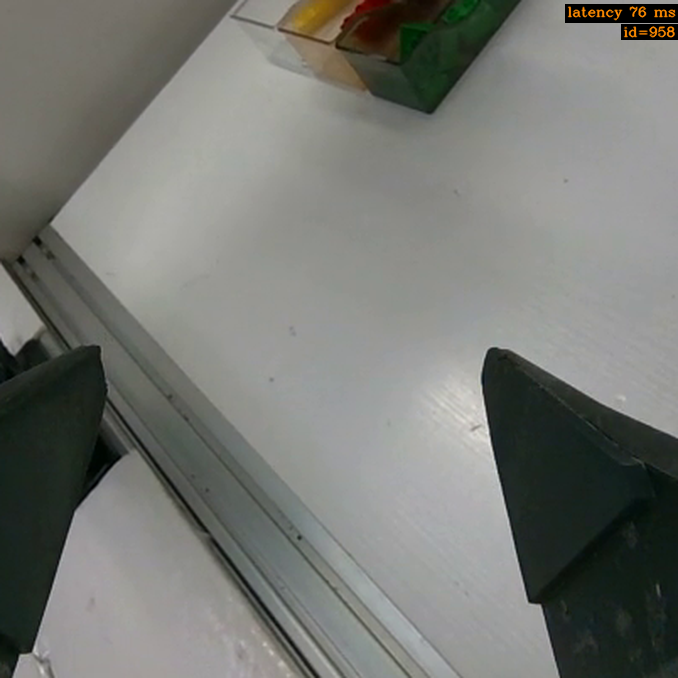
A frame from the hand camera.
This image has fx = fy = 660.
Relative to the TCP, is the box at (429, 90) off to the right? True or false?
True

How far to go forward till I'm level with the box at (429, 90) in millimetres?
Approx. 374 mm

